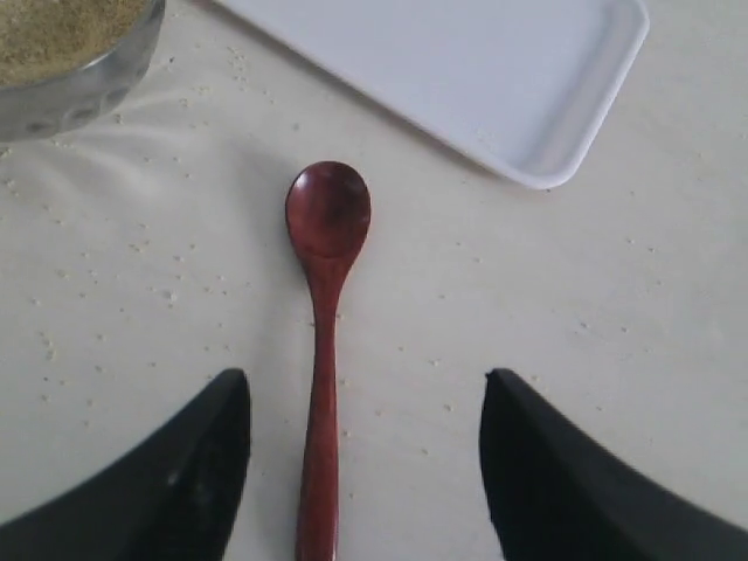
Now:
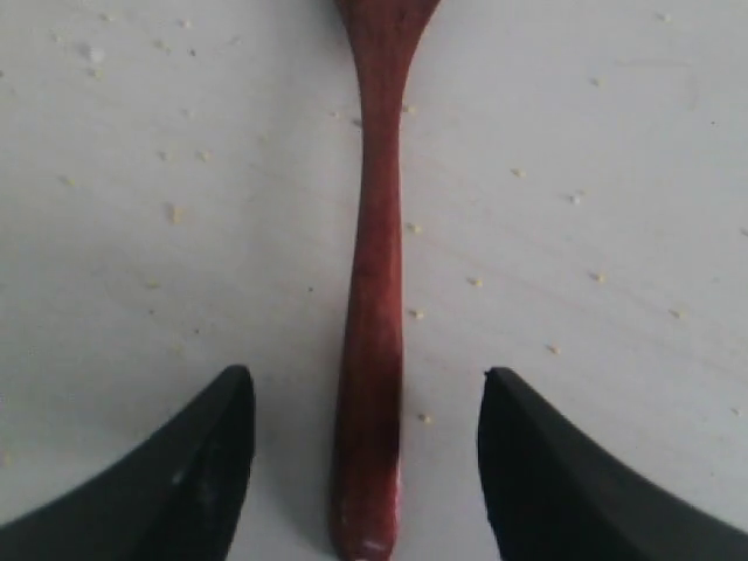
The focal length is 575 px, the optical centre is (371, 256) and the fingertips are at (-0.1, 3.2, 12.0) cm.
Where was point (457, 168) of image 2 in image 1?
[369, 347]
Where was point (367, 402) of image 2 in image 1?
[318, 482]
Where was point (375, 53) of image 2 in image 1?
[321, 287]
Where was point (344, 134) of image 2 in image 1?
[304, 331]
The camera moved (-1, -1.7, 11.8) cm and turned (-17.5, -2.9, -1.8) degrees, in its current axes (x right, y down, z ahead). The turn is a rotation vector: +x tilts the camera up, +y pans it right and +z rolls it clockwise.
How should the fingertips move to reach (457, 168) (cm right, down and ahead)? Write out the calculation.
Match in image 1: (369, 347)
Lens distortion: small
Corrected for the turn = (369, 347) rotated by (17.5, 2.9, 1.8) degrees = (398, 170)
Parallax in x = 398 - 457 = -59 px
Pixels from centre = 398 - 371 = 27 px
Depth = (focal length * move right - pixels from centre * move ahead) / parallax = (575 * (-1) - 27 * 11.8) / (-59) = (-575 - 318.6) / (-59) = -893.6 / (-59) = 15.1 cm
Right of the camera = (x - centre x) * depth / focal length = (457 - 371) * 15.1 / 575 = 2.3 cm
Down from the camera = (y - centre y) * depth / focal length = (168 - 256) * 15.1 / 575 = -2.3 cm
From the fingertips = (right, down, depth) - fingertips = (2.3, -2.3, 15.1) - (-0.1, 3.2, 12.0) = (2.4, -5.5, 3.1) cm
If I closed now, would that point be between the fingertips? no
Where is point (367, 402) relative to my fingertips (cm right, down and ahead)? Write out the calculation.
Match in image 1: (318, 482)
Lens distortion: small
Corrected for the turn = (318, 482) rotated by (17.5, 2.9, 1.8) degrees = (346, 294)
Parallax in y = 294 - 402 = -108 px
Pixels from centre = 294 - 256 = 38 px
Depth = (focal length * move down - pixels from centre * move ahead) / parallax = (575 * (-1.7) - 38 * 11.8) / (-108) = (-977.5 - 448.4) / (-108) = -1425.9 / (-108) = 13.2 cm
Right of the camera = (x - centre x) * depth / focal length = (367 - 371) * 13.2 / 575 = -0.1 cm
Down from the camera = (y - centre y) * depth / focal length = (402 - 256) * 13.2 / 575 = 3.4 cm
From the fingertips = (right, down, depth) - fingertips = (-0.1, 3.4, 13.2) - (-0.1, 3.2, 12.0) = (0.0, 0.2, 1.2) cm
If I closed now, would that point be between the fingertips? maybe
